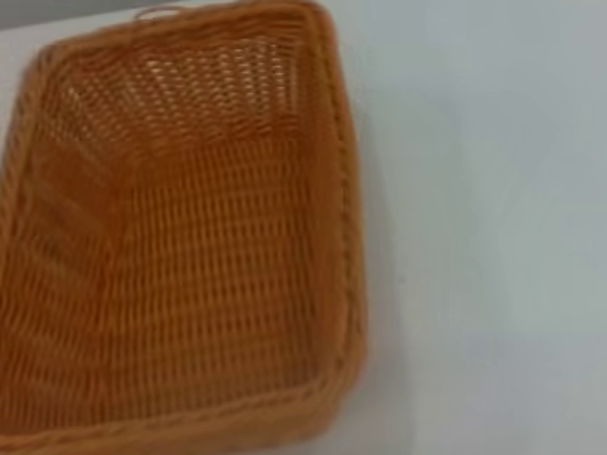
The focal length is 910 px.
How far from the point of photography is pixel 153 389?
467mm

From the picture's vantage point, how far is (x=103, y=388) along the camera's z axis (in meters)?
0.47

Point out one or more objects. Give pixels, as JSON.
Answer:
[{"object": "brown basket", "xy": [169, 243]}]

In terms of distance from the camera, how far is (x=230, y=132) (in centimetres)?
55.5

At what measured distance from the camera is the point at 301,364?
1.511 ft

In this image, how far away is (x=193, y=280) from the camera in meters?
0.50

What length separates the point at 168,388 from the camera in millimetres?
465

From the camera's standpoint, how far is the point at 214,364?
0.47 metres

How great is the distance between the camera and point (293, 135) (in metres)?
0.55
